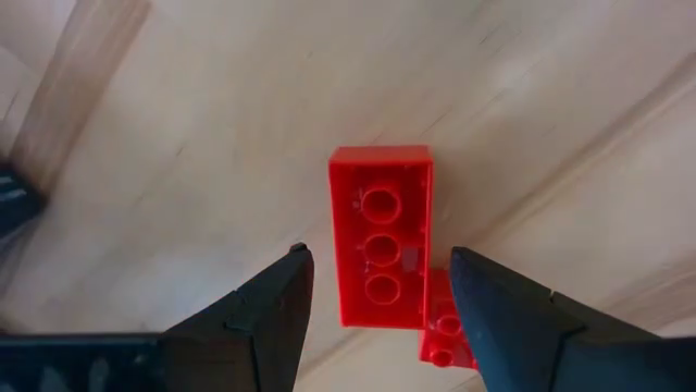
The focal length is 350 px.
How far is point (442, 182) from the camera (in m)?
0.131
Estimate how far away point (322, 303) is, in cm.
16.0
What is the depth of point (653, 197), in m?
0.122
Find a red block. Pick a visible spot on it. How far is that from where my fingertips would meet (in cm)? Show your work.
Where the fingertips would meet: pixel (383, 261), depth ≈ 11.0 cm
Red block: pixel (380, 235), depth ≈ 12.3 cm
Ahead = object depth - fingertip depth = 12.3 - 11.0 = 1.3 cm
Right of the fingertips ≈ 0.0 cm
Down from the fingertips ≈ -0.6 cm
Total distance = √(ahead² + right² + down²) = √(1.3² + 0.0² + (-0.6)²) = 1.4 cm
